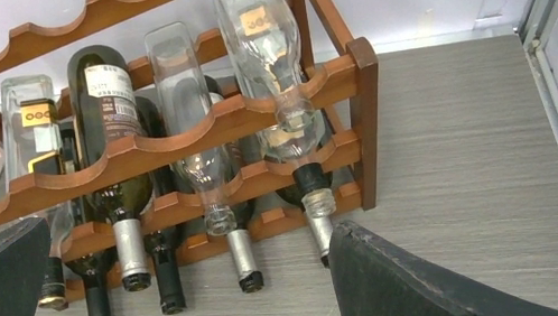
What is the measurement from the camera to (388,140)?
65.5 cm

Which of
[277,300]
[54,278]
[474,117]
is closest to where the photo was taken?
[54,278]

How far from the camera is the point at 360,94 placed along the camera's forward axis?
0.417m

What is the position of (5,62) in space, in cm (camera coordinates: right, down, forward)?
(-30.9, -11.0, 50.7)

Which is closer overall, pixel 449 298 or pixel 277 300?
pixel 449 298

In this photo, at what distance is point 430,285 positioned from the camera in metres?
0.096

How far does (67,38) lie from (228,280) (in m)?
0.341

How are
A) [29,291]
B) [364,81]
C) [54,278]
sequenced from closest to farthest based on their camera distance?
[29,291] → [364,81] → [54,278]

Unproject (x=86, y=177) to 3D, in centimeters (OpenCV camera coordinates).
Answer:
(-16.8, 1.7, 40.4)

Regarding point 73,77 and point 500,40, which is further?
point 500,40

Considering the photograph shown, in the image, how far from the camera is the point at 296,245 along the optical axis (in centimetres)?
59.9

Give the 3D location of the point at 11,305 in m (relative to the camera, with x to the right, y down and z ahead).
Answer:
(-0.066, 0.037, 0.111)

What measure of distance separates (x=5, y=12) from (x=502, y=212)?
0.704 m

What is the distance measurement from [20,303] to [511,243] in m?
0.551

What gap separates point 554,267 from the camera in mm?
550

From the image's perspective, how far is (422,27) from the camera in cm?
73.0

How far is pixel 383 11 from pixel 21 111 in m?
0.496

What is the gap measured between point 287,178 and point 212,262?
0.584ft

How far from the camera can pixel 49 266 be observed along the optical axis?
46.2 cm

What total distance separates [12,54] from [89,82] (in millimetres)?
92

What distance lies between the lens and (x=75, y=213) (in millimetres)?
498

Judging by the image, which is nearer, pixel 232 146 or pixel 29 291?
pixel 29 291

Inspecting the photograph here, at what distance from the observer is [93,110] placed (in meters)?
0.506
